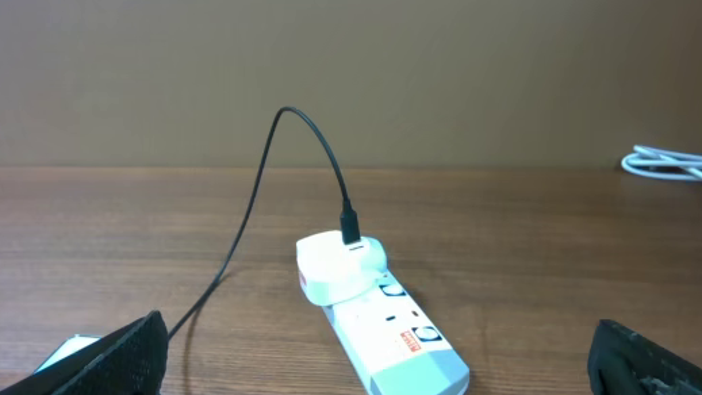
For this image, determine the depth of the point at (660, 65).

Approx. 541 millimeters.

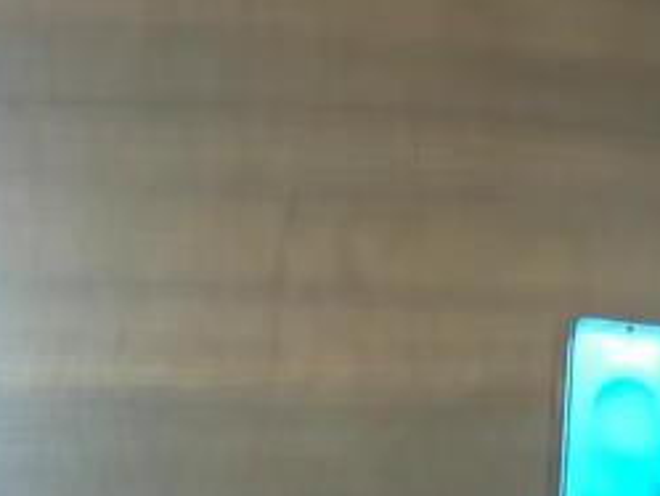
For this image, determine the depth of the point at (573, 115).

Approx. 502 millimeters.

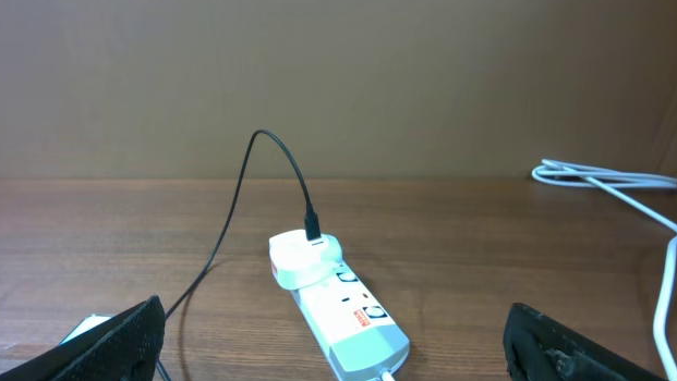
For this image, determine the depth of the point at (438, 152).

Approx. 628 millimeters.

